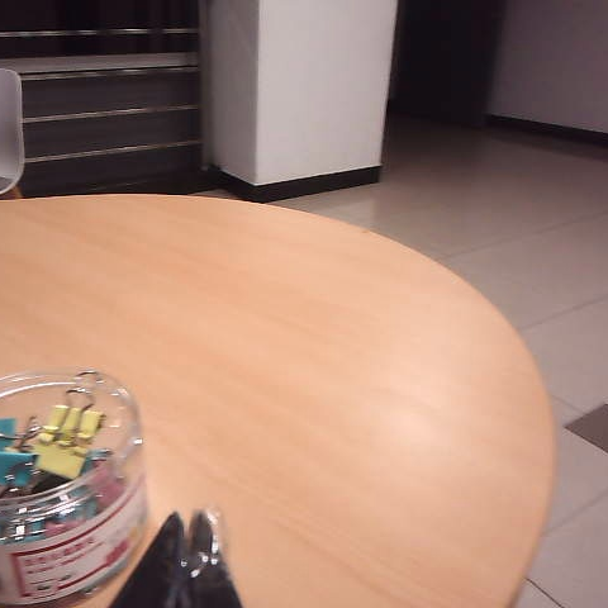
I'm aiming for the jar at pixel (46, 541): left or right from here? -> Left.
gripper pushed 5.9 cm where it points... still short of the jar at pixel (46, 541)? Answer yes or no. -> Yes.
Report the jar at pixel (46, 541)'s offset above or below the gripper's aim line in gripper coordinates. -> Down by 13.5 cm.
